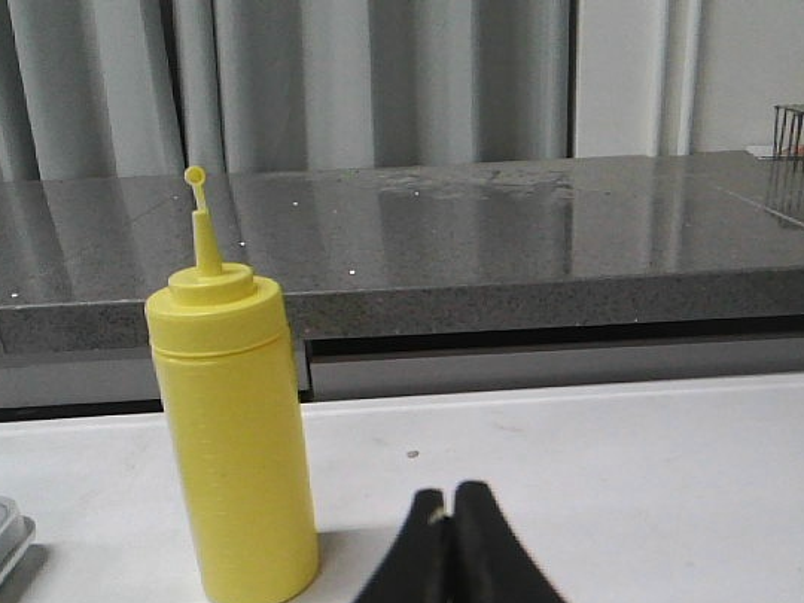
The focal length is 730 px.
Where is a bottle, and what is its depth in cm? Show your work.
Position in the image: (235, 432)
Edge pixels: (163, 402), (296, 374)
Span in the image = sqrt((296 - 163)**2 + (402 - 374)**2) = 136 px
True span ~ 6.2 cm
Distance = focal length * true span / span in the image = 730 * 6.2 / 136 = 33.3 cm
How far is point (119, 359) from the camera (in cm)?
58.7
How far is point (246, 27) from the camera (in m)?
1.084
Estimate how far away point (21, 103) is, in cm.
111.5
